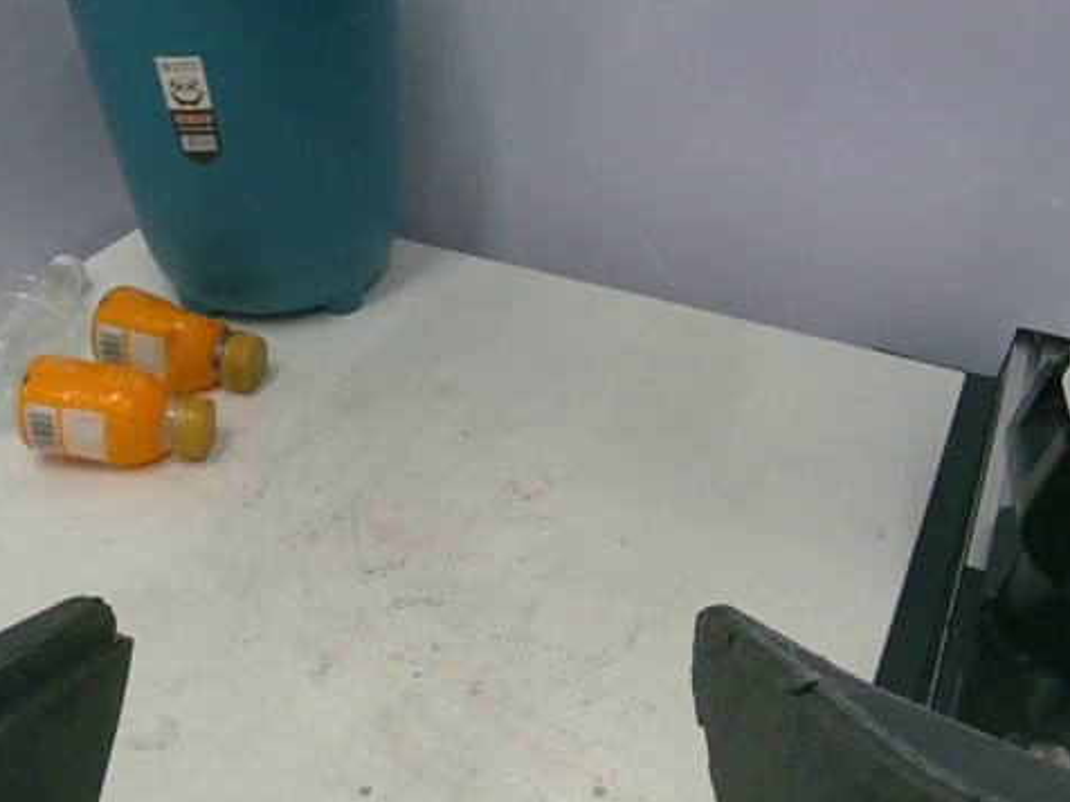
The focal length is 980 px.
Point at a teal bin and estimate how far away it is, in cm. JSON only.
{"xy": [239, 48], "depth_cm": 59.9}
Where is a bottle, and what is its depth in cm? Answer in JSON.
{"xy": [100, 414], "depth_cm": 60.8}
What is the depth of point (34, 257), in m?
0.82
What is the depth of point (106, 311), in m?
0.68
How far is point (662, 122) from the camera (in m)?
0.74
